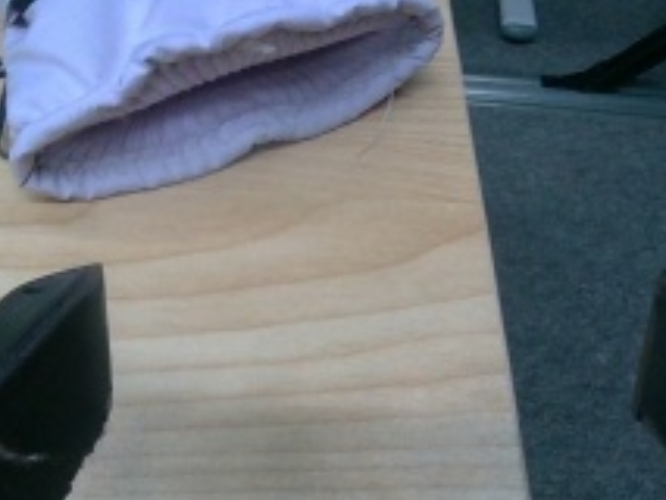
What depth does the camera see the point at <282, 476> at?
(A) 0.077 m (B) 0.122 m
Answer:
B
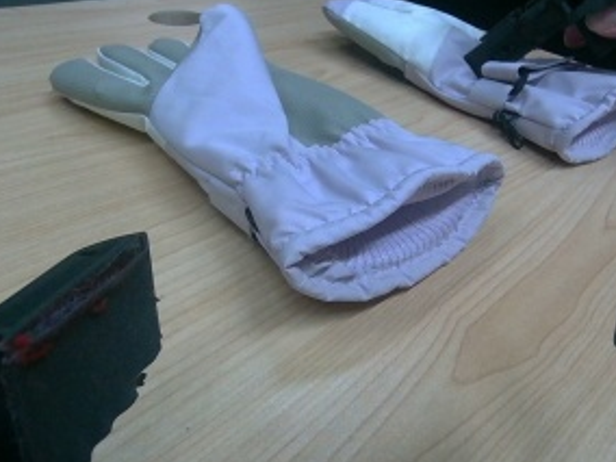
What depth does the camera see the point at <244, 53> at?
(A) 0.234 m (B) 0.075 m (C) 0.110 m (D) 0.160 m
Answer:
A
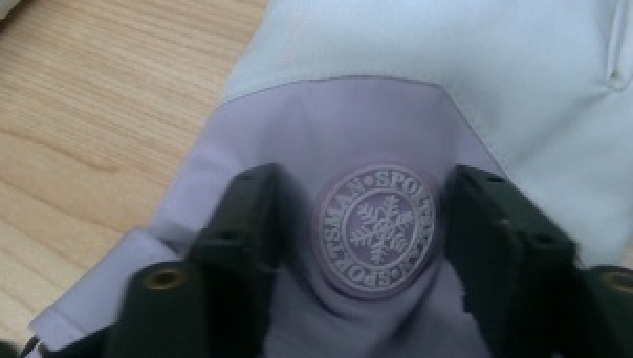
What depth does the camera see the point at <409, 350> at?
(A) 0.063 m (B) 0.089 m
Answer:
B
